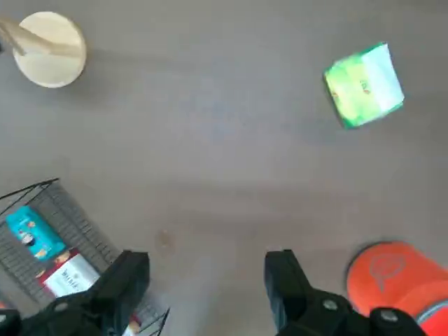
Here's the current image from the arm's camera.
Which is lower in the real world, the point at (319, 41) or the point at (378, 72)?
the point at (319, 41)
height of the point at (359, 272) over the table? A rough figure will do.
2 inches
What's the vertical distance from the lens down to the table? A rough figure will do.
23 inches
